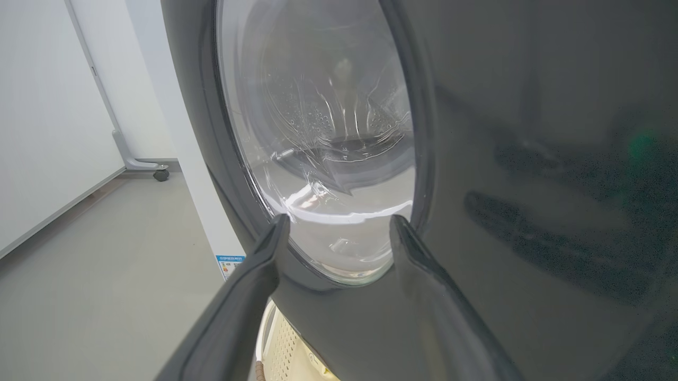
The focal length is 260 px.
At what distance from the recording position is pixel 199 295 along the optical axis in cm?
59.1

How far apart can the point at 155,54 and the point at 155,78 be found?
0.098 ft

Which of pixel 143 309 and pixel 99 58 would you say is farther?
pixel 99 58

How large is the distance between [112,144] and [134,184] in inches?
7.69

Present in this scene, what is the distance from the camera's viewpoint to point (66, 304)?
57.0 cm

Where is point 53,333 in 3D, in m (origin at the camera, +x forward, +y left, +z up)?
(0.513, 0.599, -0.316)

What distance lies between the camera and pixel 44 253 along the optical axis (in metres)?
0.706

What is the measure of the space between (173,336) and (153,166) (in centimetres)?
82.5

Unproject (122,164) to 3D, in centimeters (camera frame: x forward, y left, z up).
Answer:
(109.3, 91.4, 7.9)

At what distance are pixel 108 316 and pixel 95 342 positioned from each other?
0.191ft

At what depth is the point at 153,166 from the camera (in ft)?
3.591

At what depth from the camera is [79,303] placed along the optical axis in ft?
1.883

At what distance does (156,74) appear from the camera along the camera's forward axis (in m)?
0.337

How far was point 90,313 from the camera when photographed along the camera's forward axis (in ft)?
1.817

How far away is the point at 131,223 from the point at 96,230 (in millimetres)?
99

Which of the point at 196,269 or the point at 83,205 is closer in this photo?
the point at 196,269

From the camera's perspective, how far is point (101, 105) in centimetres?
97.8

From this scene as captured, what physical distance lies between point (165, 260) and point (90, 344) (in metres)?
0.224

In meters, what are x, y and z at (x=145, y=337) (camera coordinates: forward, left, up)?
(0.511, 0.385, -0.310)

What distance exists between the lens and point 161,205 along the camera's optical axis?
35.32 inches

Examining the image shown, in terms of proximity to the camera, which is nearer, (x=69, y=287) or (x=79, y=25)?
(x=69, y=287)
